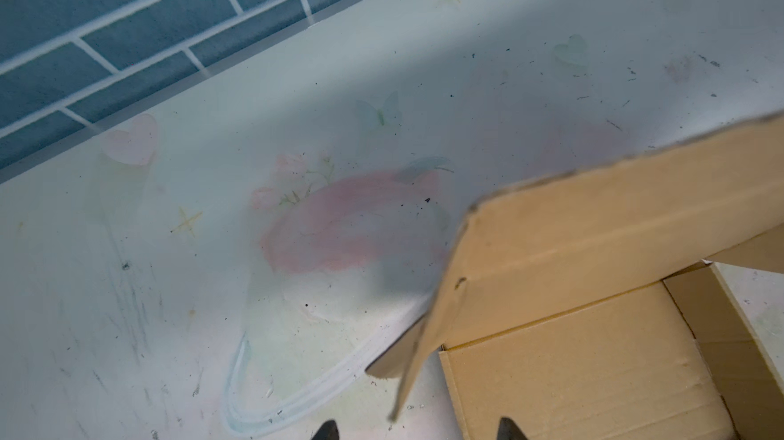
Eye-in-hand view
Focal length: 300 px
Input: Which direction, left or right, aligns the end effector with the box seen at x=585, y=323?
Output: right
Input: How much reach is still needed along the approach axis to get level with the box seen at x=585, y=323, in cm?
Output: 13.2 cm
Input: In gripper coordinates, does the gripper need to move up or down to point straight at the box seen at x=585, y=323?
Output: down
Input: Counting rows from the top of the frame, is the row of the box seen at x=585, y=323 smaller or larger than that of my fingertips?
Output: smaller
